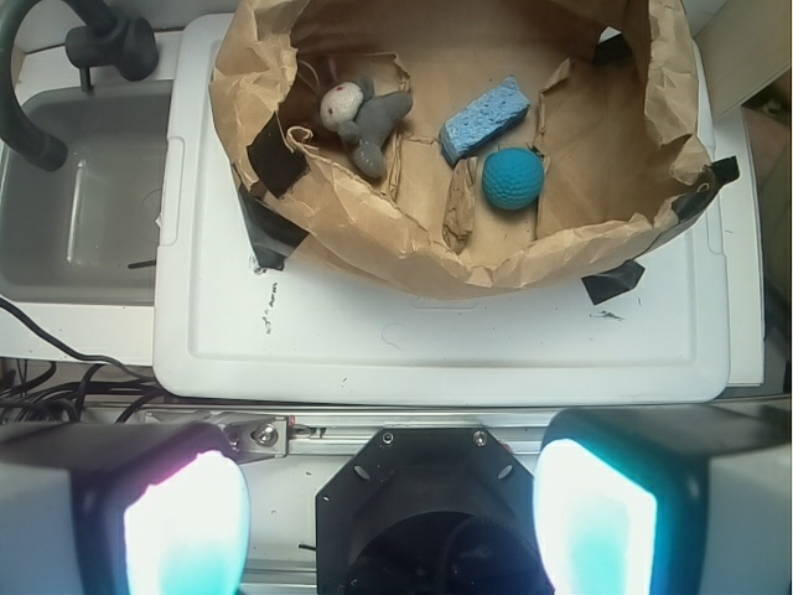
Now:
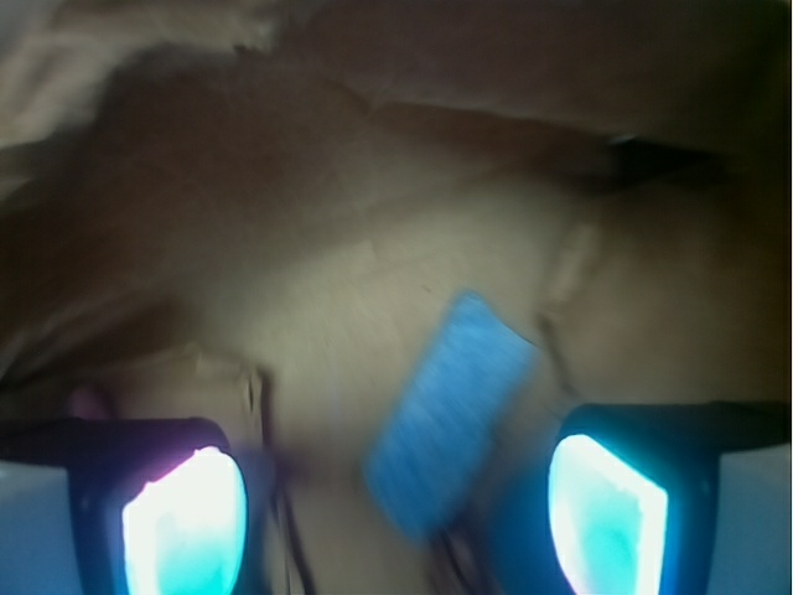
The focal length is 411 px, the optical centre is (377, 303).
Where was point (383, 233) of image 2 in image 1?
[485, 49]
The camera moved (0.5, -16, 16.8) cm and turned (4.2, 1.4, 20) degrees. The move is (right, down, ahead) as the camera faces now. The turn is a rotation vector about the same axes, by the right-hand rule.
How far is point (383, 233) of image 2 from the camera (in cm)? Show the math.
Match in image 1: (485, 49)
Lens distortion: too large to triangulate
Depth ≈ 14.7 cm
